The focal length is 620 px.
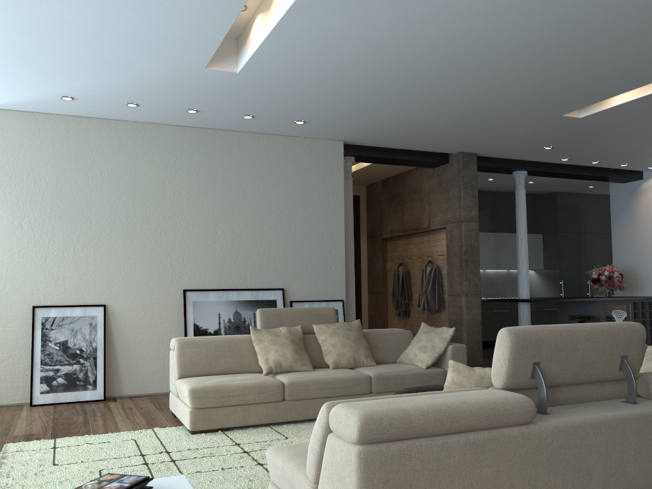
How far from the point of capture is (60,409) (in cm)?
596

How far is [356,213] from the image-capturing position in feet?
36.4

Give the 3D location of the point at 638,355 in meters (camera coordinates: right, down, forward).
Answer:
(1.42, 0.51, 2.79)

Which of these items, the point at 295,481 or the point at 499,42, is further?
the point at 499,42

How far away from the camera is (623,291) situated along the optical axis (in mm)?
10608

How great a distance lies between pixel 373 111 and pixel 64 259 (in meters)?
3.59

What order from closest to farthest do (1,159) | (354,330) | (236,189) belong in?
1. (354,330)
2. (1,159)
3. (236,189)

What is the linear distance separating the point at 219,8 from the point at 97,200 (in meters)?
3.23

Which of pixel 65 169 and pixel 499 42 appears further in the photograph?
pixel 65 169

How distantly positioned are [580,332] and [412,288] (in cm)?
725

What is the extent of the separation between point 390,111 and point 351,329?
2.39m

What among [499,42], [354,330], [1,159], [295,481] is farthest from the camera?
[1,159]

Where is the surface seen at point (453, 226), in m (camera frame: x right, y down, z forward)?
(1.79, -0.26, 8.65)

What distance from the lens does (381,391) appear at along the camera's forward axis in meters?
5.34

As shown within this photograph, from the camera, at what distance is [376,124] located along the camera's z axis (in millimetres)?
7078

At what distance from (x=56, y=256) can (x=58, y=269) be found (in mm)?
140

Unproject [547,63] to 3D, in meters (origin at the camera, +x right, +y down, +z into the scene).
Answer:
(1.87, -1.53, 5.20)

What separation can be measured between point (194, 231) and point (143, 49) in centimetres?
258

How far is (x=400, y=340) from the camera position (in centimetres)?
613

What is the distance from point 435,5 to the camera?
414 cm

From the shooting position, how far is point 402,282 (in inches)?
393

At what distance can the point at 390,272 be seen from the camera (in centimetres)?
1053

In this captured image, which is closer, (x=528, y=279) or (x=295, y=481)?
(x=295, y=481)
